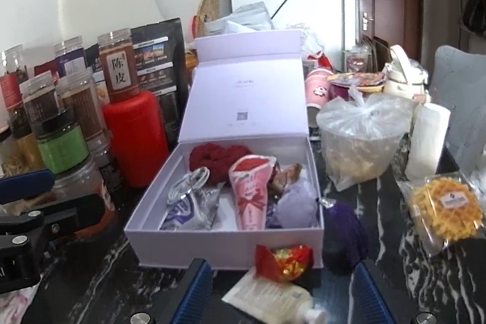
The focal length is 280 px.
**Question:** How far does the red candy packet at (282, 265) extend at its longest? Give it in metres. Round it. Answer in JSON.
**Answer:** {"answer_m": 0.06}

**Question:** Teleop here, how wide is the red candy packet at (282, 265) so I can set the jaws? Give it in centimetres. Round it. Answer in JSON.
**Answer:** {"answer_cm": 3}

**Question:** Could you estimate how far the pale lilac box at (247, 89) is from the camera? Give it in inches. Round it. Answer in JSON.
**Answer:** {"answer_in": 19}

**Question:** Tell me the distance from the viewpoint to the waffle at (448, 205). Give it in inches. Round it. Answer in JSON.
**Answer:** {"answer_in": 12}

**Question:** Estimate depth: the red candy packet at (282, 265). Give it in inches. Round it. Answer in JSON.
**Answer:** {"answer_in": 10}

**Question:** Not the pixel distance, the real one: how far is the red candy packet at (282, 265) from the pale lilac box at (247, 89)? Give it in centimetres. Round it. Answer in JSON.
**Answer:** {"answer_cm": 36}

